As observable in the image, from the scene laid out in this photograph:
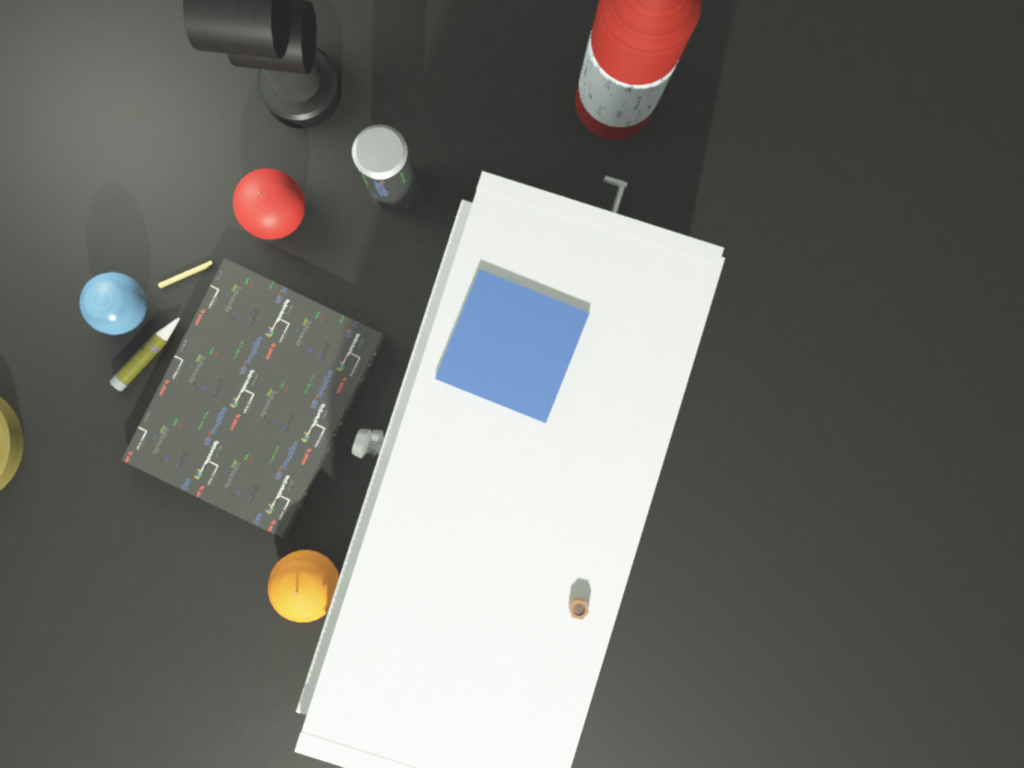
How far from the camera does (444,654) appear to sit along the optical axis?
2.545 ft

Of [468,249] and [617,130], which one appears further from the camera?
[617,130]

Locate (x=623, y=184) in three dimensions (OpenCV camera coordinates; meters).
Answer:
(0.123, -0.221, 1.004)

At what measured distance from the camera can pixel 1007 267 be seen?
3.333 ft

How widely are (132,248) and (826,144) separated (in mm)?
778

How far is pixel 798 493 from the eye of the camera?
995mm

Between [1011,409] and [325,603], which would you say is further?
[1011,409]

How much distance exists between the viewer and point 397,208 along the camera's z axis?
989 mm

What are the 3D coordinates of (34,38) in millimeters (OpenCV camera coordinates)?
(-529, -383, 1005)

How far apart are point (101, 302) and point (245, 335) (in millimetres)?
144

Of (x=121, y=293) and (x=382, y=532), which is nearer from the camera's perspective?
(x=382, y=532)

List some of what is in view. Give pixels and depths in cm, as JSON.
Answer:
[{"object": "marker", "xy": [142, 357], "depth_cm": 97.2}]

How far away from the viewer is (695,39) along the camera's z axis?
102.3 cm

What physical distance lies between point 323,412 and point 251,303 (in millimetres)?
140

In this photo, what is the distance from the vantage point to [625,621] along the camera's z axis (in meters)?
0.983

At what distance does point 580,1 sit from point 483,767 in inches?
31.63

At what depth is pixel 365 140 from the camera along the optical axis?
87.1 centimetres

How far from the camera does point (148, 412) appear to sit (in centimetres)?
96.2
